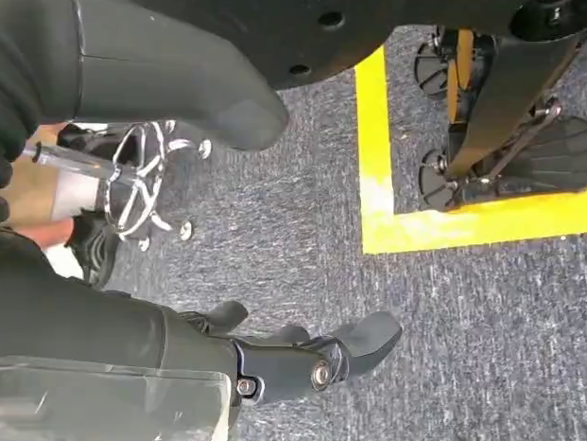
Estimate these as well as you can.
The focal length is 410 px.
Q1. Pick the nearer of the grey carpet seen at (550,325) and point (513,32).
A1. point (513,32)

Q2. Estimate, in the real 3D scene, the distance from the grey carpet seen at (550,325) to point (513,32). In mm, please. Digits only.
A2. 425

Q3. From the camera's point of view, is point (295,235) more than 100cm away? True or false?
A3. False

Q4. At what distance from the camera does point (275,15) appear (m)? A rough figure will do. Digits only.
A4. 0.14

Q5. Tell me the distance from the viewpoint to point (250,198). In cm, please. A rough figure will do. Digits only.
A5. 93

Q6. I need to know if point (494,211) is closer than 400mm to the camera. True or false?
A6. False

